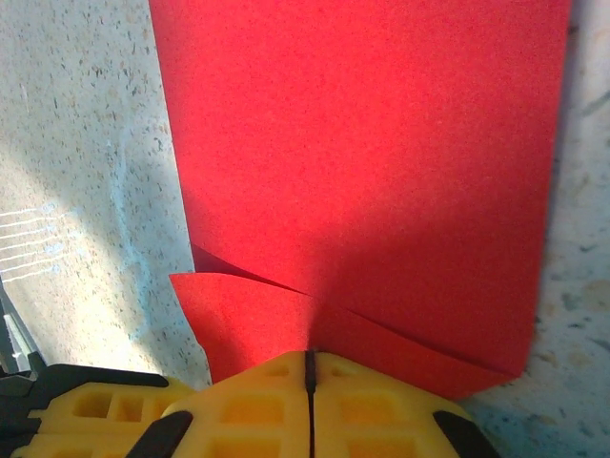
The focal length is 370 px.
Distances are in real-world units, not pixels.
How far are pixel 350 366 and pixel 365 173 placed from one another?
0.041 meters

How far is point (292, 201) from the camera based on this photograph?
0.087 m

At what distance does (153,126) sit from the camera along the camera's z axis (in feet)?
0.406

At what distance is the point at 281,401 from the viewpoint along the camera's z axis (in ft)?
0.224

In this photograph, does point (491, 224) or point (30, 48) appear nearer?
point (491, 224)

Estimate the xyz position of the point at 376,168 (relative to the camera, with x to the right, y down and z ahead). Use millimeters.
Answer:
(13, -12, 70)

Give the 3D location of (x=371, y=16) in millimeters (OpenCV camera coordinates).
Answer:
(11, -37, 63)

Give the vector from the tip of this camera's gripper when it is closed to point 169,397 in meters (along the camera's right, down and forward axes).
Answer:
(-0.048, 0.021, 0.033)

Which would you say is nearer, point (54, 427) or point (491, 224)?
point (491, 224)

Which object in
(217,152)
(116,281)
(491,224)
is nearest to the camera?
(491,224)

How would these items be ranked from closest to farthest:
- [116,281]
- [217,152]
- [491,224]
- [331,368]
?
[491,224], [331,368], [217,152], [116,281]

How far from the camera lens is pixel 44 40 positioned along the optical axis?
0.583 feet

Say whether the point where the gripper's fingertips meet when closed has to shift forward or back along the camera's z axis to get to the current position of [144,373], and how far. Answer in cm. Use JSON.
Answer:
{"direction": "forward", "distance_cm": 3.9}

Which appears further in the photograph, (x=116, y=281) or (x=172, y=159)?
(x=116, y=281)

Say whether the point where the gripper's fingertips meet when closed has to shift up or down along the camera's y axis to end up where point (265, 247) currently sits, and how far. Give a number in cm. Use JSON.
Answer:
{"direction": "up", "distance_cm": 3.1}

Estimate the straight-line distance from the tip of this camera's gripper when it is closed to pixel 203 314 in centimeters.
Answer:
4.9

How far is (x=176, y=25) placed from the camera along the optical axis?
0.326 feet

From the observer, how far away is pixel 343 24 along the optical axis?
6.7cm

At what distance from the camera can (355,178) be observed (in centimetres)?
7.4

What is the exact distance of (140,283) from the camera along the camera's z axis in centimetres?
16.5

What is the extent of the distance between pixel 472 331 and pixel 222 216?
0.233 feet

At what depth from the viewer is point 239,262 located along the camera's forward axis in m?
0.106

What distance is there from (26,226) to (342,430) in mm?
362

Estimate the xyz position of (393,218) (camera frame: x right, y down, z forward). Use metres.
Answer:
(0.016, -0.003, 0.070)

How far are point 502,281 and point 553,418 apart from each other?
0.023m

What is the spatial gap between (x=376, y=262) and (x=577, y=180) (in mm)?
36

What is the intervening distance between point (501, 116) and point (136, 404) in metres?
0.131
